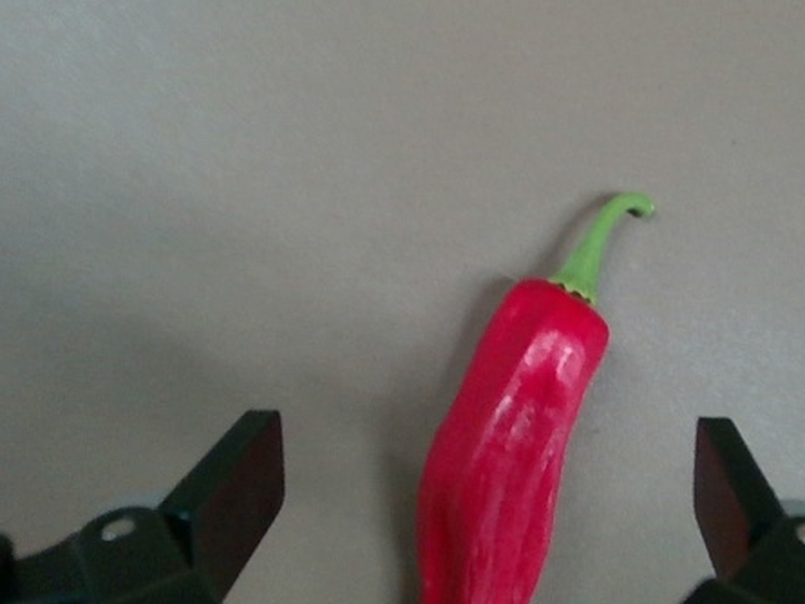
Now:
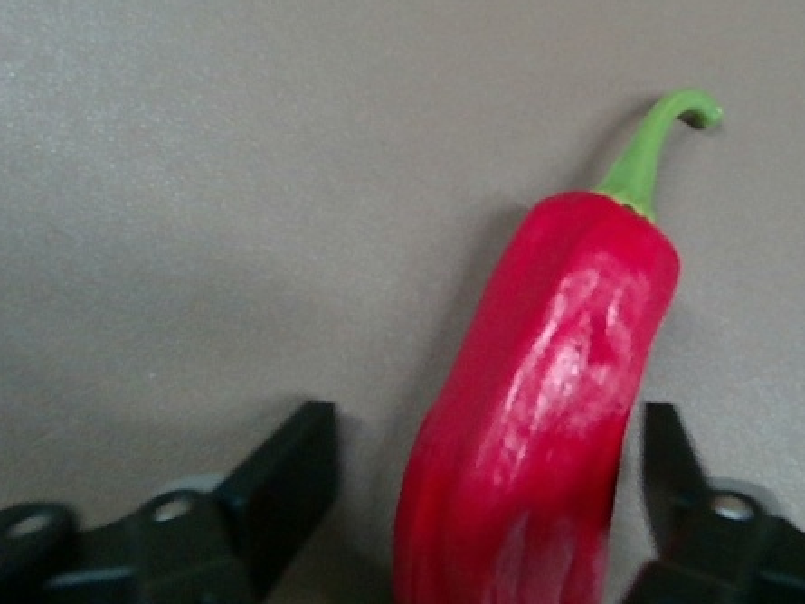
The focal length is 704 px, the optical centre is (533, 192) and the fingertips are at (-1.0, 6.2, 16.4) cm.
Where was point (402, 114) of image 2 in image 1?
[418, 209]
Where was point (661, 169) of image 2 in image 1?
[607, 252]
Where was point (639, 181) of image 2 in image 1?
[586, 271]
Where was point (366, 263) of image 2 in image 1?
[393, 319]
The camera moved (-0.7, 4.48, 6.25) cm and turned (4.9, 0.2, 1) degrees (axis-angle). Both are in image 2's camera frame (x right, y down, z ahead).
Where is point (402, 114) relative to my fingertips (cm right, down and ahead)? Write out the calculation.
Same point in image 1: (418, 209)
Lens distortion: small
Without the rotation = (418, 209) rotated by (-4.9, -0.2, -1) degrees = (416, 272)
Parallax in y = 272 - 114 = 158 px
Pixels from centre = 272 - 192 = 80 px
Depth = (focal length × move down - pixels from centre × move ahead) / parallax = (704 × 4.48 - 80 × 6.25) / 158 = (3153.92 - 500) / 158 = 2653.92 / 158 = 16.8 cm
Right of the camera = (x - centre x) × depth / focal length = (402 - 533) × 16.8 / 704 = -3.1 cm
Down from the camera = (y - centre y) × depth / focal length = (114 - 192) × 16.8 / 704 = -1.9 cm
Offset = (right, down, depth) - fingertips = (-3.1, -1.9, 16.8) - (-1.0, 6.2, 16.4) = (-2.1, -8.1, 0.4) cm
If I closed now, would that point be between the fingertips? no
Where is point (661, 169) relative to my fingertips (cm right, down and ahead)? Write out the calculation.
Same point in image 1: (607, 252)
Lens distortion: small
Without the rotation = (607, 252) rotated by (-4.9, -0.2, -1) degrees = (607, 312)
Parallax in y = 312 - 169 = 143 px
Pixels from centre = 312 - 192 = 120 px
Depth = (focal length × move down - pixels from centre × move ahead) / parallax = (704 × 4.48 - 120 × 6.25) / 143 = (3153.92 - 750) / 143 = 2403.92 / 143 = 16.8 cm
Right of the camera = (x - centre x) × depth / focal length = (661 - 533) × 16.8 / 704 = 3.1 cm
Down from the camera = (y - centre y) × depth / focal length = (169 - 192) × 16.8 / 704 = -0.5 cm
Offset = (right, down, depth) - fingertips = (3.1, -0.5, 16.8) - (-1.0, 6.2, 16.4) = (4.1, -6.7, 0.4) cm
If I closed now, would that point be between the fingertips? no
